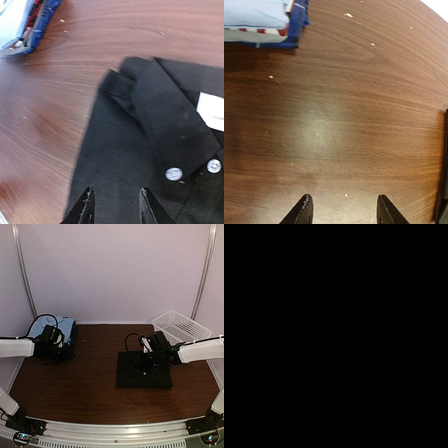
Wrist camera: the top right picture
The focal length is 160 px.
What's the distance from my viewpoint to the light blue shirt at (234, 11)?
Answer:
~2.4 inches
Give the horizontal offset in the image from the fingertips to the light blue shirt at (234, 11).
Answer:
2.4 inches left
